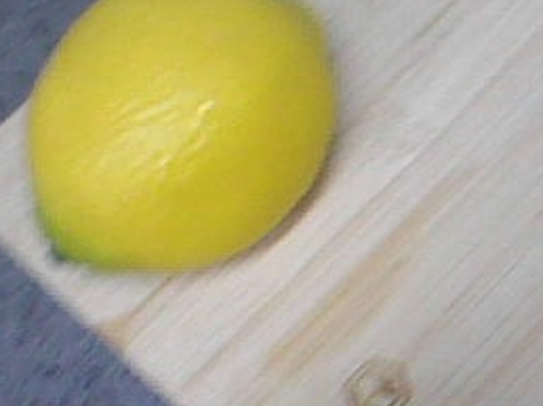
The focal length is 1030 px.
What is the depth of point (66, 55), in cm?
23.6
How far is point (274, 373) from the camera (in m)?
0.270
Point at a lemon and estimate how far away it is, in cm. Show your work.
Location: (186, 102)
Opposite edges: (28, 118), (333, 118)
Size in the image = 333 - 28 = 305 px
Actual size ≈ 7.0 cm
Distance from the camera = focal length * actual size / size in the image = 1030 * 7.0 / 305 = 23.6 cm
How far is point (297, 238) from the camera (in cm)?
28.1
